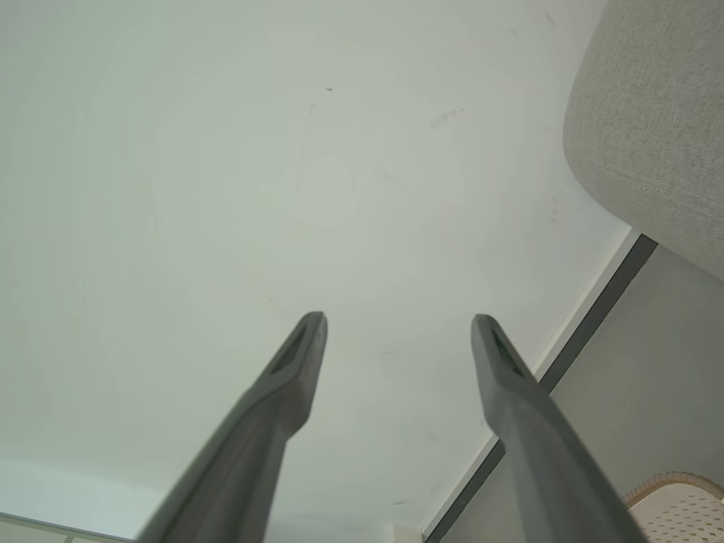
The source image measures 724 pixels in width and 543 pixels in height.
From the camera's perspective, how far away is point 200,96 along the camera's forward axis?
21.51 inches

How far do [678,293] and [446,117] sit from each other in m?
0.460

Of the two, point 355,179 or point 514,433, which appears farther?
point 355,179

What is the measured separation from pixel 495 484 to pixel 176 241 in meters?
0.868

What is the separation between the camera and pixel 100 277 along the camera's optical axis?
0.681m

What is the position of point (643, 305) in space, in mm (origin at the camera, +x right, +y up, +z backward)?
(489, -57, -580)

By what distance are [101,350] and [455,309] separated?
0.698 metres

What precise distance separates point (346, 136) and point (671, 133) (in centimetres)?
41.4

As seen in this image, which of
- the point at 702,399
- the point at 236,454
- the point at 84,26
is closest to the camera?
the point at 236,454

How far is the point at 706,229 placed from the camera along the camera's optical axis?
211mm

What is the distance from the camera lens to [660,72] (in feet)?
0.788

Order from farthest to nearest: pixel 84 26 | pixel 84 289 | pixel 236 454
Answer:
pixel 84 289
pixel 84 26
pixel 236 454

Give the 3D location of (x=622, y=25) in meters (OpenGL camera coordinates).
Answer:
(0.219, 0.211, -0.294)

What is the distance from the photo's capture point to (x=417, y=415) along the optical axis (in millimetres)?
796

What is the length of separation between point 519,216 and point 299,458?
0.747 m

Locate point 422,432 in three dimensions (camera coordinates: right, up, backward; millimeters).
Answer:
(137, -376, -818)

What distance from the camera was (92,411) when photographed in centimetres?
83.2

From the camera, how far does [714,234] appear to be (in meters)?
0.204

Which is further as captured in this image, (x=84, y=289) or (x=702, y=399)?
(x=84, y=289)

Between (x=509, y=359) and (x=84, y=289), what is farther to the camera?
(x=84, y=289)

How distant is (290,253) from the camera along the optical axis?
64.2 cm

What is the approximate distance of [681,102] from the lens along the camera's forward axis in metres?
0.219

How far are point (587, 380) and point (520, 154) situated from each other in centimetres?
45.1
